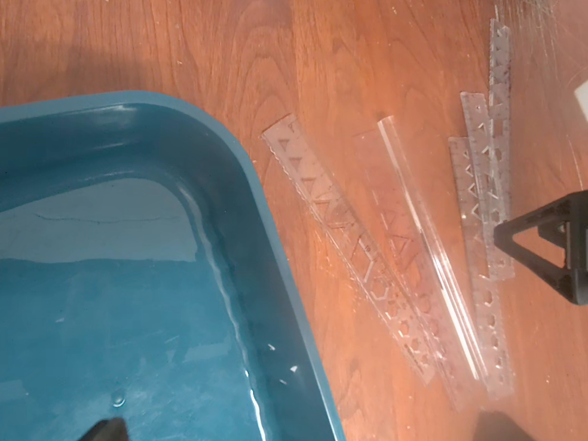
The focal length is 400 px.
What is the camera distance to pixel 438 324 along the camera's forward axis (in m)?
0.308

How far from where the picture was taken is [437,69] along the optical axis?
34.6cm

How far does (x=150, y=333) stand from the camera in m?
0.219

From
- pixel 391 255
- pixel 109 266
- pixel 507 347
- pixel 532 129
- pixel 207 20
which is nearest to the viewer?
pixel 109 266

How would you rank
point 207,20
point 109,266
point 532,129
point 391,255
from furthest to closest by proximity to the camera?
point 532,129 → point 391,255 → point 207,20 → point 109,266

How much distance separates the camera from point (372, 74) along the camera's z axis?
1.027 ft

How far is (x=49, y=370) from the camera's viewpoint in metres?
0.198

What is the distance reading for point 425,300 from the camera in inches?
12.05

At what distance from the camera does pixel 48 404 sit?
197 millimetres

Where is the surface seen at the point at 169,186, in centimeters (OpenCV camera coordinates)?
(-7.1, -1.8, 23.2)

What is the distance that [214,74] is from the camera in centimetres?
25.6

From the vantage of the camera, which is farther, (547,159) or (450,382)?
(547,159)

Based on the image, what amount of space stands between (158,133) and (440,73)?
261mm

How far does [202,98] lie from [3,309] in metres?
0.147

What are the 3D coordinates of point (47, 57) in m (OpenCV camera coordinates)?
(-0.132, -0.082, 0.216)

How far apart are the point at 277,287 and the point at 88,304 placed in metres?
0.097

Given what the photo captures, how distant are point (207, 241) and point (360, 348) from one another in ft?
0.412

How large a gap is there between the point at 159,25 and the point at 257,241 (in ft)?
0.477

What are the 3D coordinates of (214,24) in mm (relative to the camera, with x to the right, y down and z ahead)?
(-52, -121, 261)

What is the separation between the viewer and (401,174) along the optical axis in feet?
1.023

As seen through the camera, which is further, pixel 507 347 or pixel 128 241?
pixel 507 347

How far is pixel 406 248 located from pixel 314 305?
87mm

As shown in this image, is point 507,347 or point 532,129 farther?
point 532,129
